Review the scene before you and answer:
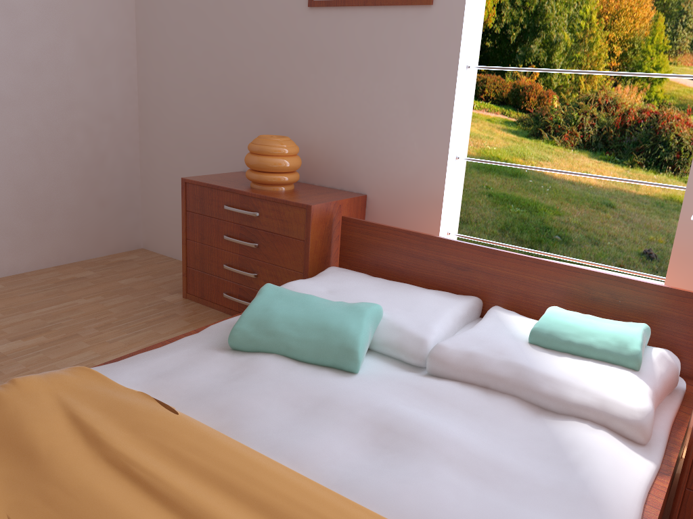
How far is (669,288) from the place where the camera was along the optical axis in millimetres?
1893

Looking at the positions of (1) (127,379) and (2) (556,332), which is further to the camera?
(2) (556,332)

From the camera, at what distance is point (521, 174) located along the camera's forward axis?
4.37 m

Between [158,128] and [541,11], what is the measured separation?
8.69 ft

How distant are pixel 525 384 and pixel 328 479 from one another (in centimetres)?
65

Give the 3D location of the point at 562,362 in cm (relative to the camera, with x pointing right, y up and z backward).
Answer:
(61, -29, -170)

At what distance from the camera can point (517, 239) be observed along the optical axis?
4491 mm

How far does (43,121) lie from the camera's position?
10.5ft

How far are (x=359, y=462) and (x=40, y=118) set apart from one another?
2.75 m

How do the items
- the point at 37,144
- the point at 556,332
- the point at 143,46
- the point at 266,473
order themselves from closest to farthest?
the point at 266,473
the point at 556,332
the point at 37,144
the point at 143,46

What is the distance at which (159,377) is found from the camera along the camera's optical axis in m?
1.63

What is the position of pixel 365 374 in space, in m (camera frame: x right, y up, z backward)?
(0.06, -0.33, -1.73)

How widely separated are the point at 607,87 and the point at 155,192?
3014mm

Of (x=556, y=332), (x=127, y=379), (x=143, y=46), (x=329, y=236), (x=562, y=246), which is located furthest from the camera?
(x=562, y=246)

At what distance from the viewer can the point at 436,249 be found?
2350 millimetres

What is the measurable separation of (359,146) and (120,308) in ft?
4.52

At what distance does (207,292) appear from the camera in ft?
9.75

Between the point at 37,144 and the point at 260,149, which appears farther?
the point at 37,144

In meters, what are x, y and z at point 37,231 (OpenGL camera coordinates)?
(-1.70, 0.15, -3.30)

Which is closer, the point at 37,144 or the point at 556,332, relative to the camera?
the point at 556,332

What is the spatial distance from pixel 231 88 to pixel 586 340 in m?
2.25

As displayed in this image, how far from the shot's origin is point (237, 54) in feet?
10.1

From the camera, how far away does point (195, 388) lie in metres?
1.60
